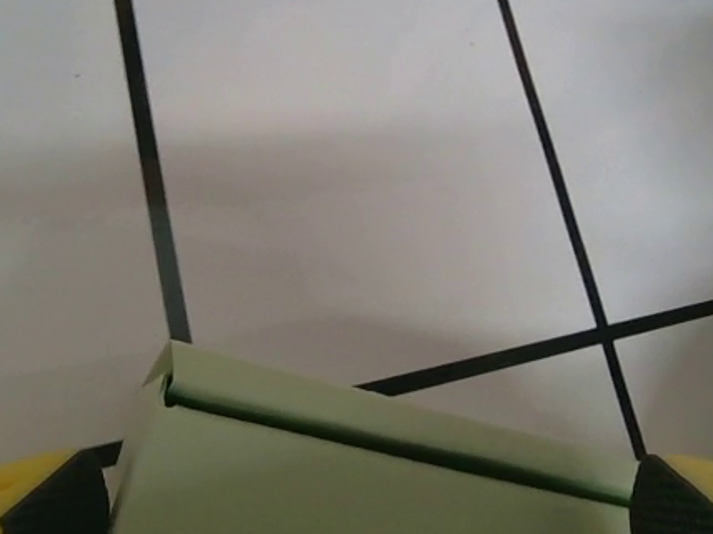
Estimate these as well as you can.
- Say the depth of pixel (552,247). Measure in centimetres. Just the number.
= 16
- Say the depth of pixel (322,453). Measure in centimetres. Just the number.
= 9
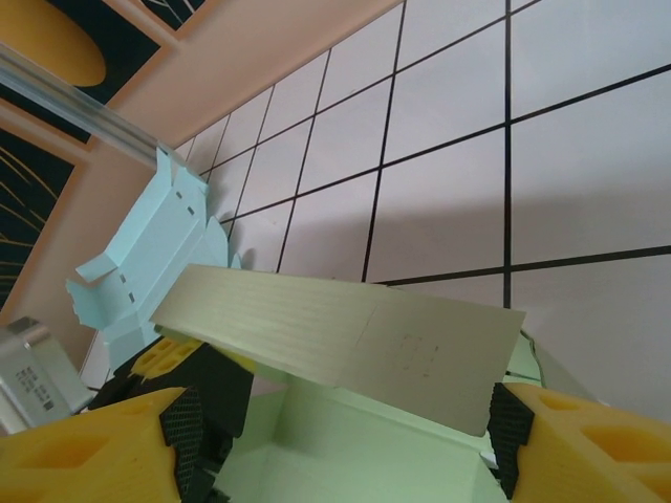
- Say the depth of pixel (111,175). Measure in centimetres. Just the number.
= 73
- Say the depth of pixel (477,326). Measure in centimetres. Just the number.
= 11
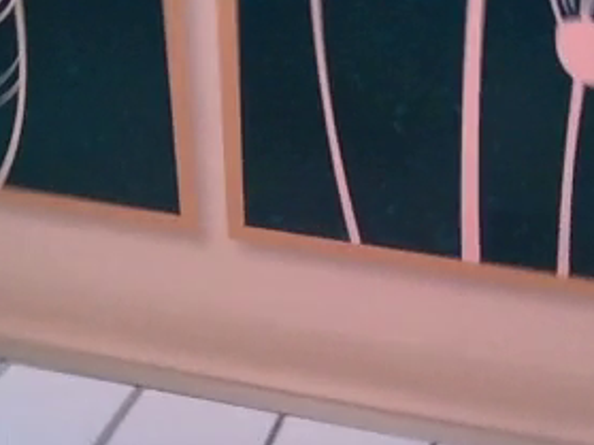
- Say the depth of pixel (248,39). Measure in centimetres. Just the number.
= 48
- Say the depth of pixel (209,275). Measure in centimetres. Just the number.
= 56
